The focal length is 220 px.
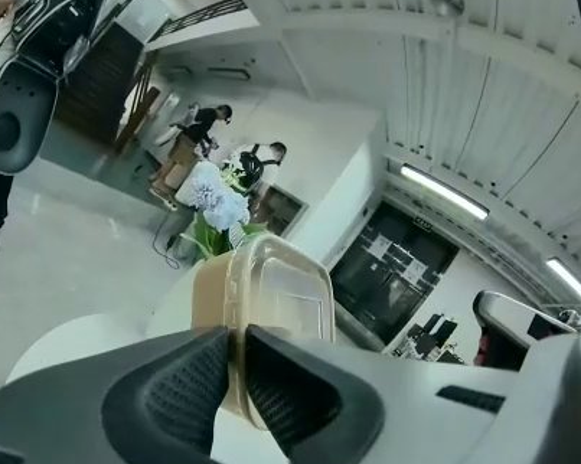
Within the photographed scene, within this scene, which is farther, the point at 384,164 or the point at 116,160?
the point at 384,164

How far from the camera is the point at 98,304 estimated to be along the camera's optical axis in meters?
0.961

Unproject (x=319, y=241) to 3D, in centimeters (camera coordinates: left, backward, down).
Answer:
(-42.0, -323.9, 13.6)

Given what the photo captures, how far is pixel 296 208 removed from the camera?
263.3 cm

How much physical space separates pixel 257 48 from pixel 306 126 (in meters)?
1.475

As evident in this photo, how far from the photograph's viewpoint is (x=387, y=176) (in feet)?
13.796

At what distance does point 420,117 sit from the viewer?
2394 millimetres

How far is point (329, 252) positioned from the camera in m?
4.096

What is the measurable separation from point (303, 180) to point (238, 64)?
2.745 metres

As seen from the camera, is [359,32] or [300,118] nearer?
[359,32]

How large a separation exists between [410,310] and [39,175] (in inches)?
243.38

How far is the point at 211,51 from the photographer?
3.227 meters

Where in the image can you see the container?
(280, 293)

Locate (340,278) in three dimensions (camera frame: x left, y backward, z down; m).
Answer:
(-1.187, -5.165, 1.085)

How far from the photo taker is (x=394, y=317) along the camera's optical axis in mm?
4618

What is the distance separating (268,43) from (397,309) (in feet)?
17.865

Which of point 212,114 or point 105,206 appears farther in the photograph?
point 212,114

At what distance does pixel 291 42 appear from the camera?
2.122 m
